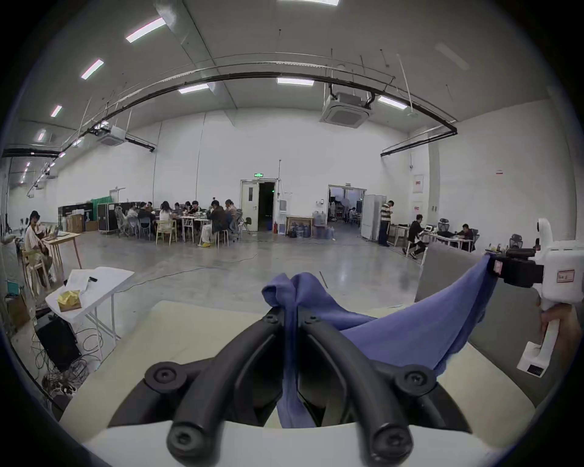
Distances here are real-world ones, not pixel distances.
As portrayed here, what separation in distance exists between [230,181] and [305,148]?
10.862 feet

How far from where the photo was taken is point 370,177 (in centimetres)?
686.2

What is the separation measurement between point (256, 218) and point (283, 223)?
3.776ft

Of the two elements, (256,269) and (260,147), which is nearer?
(256,269)

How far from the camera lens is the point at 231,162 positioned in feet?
20.915

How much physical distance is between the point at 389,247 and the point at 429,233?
168.0cm

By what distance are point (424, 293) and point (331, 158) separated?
669.3 cm

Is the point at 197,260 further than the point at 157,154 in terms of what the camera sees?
No

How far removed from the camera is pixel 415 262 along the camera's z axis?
3788 mm

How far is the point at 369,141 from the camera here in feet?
21.524

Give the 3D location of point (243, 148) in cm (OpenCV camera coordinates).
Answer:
(-196.3, -349.2, 631.3)

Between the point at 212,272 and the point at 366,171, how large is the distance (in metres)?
7.069

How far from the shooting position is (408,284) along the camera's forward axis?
2536 mm

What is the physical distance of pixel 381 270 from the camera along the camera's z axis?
3.276m

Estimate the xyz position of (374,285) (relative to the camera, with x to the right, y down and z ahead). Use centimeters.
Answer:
(136.1, 84.2, 258.0)

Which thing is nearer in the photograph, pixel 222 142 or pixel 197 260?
pixel 197 260

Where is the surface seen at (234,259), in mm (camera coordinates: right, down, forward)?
(-1218, 533, 3537)

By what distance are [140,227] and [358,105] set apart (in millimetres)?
6752

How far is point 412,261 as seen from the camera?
3875 mm

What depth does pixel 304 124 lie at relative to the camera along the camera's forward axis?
628.5 centimetres
